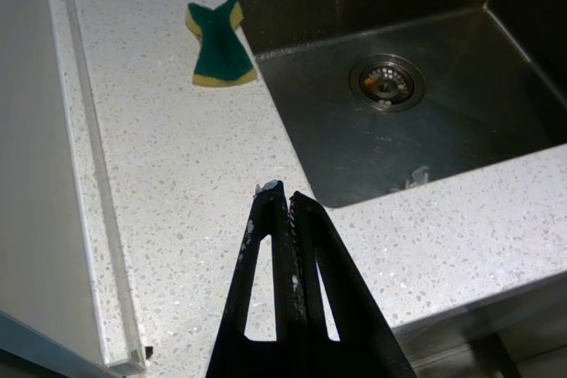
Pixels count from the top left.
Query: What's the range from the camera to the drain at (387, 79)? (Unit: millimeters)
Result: I'd say 732 mm.
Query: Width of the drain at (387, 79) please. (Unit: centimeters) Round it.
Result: About 12 cm.
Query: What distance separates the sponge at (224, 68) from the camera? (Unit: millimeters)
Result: It's about 411 mm away.
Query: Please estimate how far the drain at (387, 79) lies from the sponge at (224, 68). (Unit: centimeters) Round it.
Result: That's roughly 41 cm.
